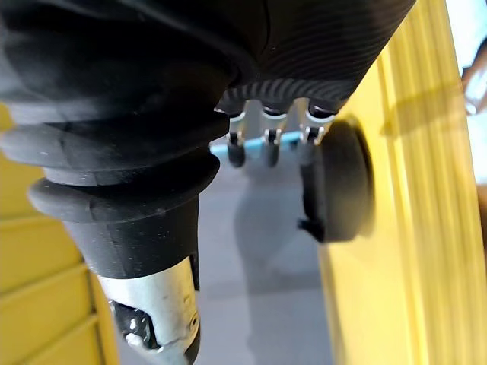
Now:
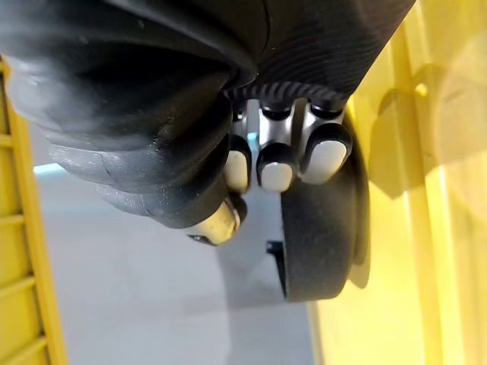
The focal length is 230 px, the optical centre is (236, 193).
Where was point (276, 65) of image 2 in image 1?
on the gripper
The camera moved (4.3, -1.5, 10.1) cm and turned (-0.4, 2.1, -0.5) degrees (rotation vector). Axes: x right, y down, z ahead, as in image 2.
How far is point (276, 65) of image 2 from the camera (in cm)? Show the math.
Match in image 1: it moves with the camera, so can't triangulate
Depth by eye ≈ 8.0 cm
